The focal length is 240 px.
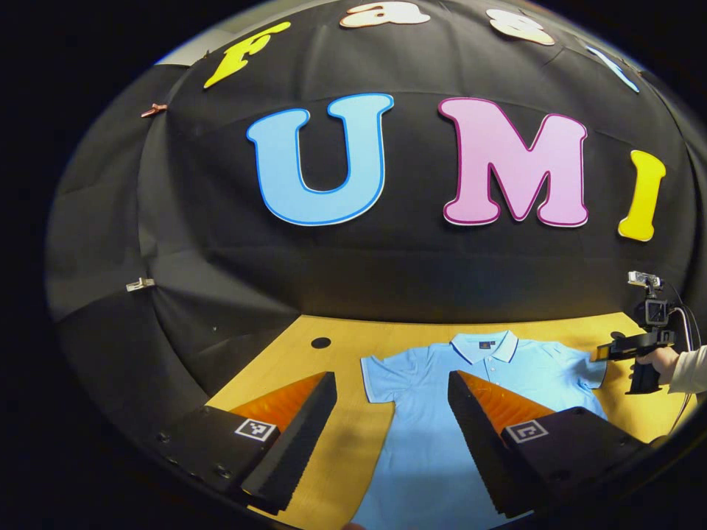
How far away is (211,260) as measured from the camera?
0.623 meters

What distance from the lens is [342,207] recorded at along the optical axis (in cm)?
45.7

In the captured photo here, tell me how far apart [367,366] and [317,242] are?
0.320m

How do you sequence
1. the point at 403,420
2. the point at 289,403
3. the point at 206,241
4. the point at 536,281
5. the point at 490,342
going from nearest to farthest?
the point at 289,403 → the point at 403,420 → the point at 536,281 → the point at 490,342 → the point at 206,241

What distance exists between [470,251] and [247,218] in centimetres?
51.2

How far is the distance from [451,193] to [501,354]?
40.5cm

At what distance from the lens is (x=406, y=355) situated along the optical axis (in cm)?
49.6

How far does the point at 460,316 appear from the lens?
0.544 meters

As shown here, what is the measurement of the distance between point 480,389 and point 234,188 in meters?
0.618

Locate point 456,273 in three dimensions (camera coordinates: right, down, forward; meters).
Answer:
(0.217, 0.020, 0.472)

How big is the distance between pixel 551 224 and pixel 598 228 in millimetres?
146

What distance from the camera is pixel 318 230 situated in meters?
0.501

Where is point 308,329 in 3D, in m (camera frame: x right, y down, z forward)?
(-0.134, 0.203, 0.646)

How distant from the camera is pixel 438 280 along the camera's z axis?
496mm

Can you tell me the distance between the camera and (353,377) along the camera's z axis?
1.412 ft

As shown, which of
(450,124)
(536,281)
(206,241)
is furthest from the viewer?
(206,241)

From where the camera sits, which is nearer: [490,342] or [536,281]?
[536,281]

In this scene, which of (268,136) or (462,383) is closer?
(462,383)

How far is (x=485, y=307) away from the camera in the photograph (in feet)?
1.644

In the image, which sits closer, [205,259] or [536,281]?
[536,281]

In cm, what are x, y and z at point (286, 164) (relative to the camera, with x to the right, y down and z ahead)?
(-15.1, -23.5, 44.7)

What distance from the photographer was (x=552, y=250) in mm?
373

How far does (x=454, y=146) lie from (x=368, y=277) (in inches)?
14.36
